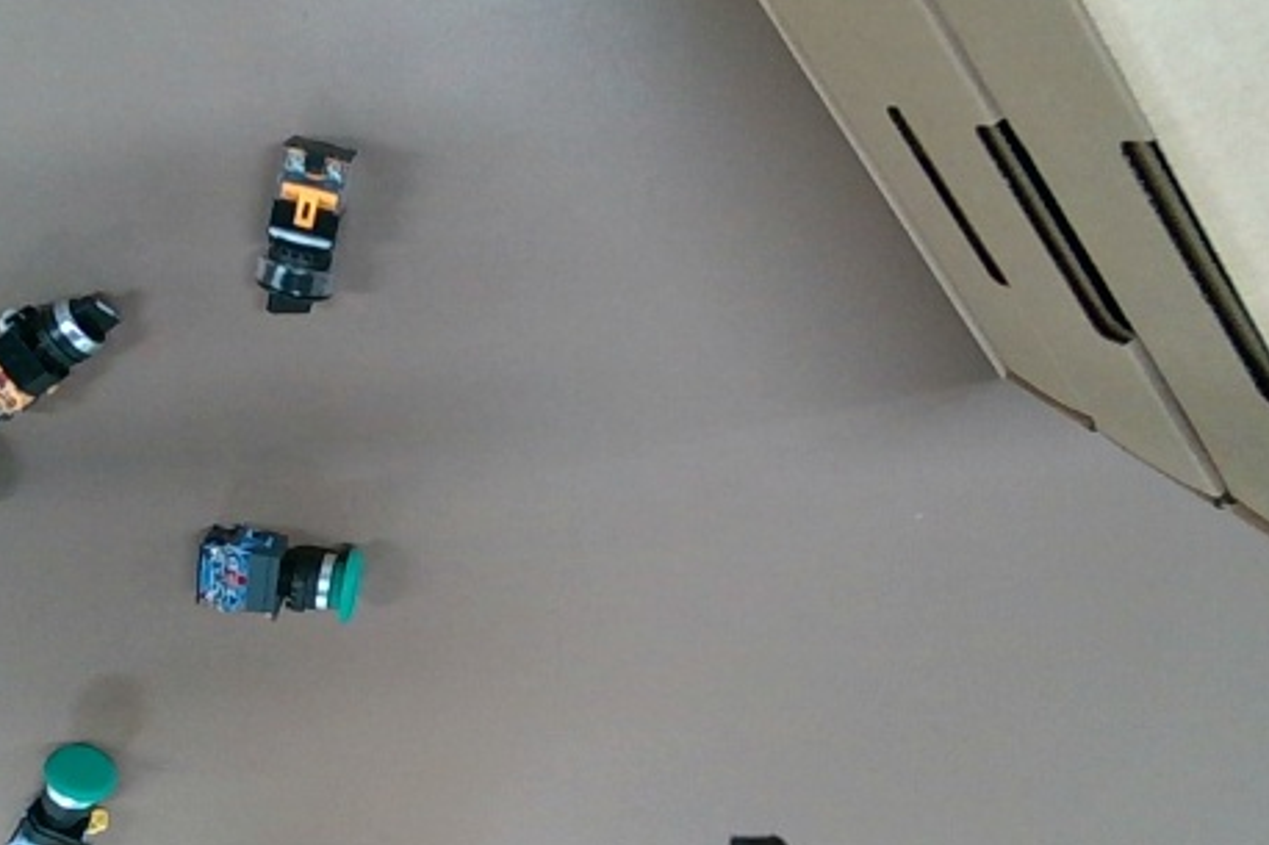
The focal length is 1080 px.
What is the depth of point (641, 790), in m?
0.611
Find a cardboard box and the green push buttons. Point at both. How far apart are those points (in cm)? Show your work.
Cardboard box: pixel (1145, 131), depth ≈ 24.9 cm
Green push buttons: pixel (281, 577), depth ≈ 53.2 cm
Offset across the image ≈ 28.9 cm
Depth offset = 53.2 - 24.9 = 28.3 cm
Distance = √(offset across the image² + depth offset²) = √(28.9² + 28.3²) = 40.4 cm
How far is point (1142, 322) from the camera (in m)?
0.329
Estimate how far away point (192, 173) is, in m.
0.484
